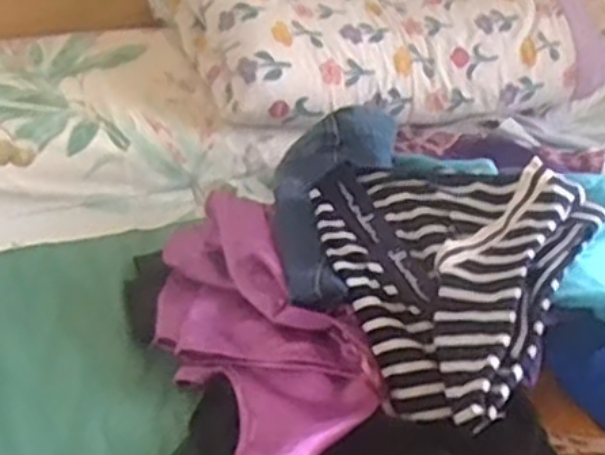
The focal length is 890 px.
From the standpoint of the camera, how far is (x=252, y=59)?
1.071 meters

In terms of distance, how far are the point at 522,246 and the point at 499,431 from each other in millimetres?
149

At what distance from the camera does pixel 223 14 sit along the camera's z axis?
1111mm

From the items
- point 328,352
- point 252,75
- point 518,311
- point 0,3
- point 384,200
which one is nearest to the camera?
point 518,311

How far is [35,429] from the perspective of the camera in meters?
0.745

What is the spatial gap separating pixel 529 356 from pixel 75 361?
1.343 feet

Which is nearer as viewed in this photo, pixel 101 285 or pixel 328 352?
pixel 328 352

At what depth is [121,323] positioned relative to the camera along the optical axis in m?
0.869

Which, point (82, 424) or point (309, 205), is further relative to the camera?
point (309, 205)

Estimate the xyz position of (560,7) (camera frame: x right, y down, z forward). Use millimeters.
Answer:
(357, -304, 1211)

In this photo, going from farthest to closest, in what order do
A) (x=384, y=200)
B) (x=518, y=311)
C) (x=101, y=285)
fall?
(x=101, y=285), (x=384, y=200), (x=518, y=311)

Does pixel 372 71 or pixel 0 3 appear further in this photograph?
pixel 0 3

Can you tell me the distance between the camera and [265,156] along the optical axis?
3.694ft

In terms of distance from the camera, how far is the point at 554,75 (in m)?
1.207

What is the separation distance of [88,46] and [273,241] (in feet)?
1.786

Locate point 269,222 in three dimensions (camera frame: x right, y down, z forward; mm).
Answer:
(-32, -5, 872)

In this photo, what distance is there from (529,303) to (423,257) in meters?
0.123

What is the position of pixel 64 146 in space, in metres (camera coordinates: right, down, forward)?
(-0.269, -0.092, 1.039)

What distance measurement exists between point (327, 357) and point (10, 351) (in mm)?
301

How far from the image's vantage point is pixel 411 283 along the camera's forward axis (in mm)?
753

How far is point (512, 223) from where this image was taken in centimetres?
74.8

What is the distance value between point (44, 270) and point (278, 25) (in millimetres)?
405

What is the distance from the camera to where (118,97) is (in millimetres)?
1129
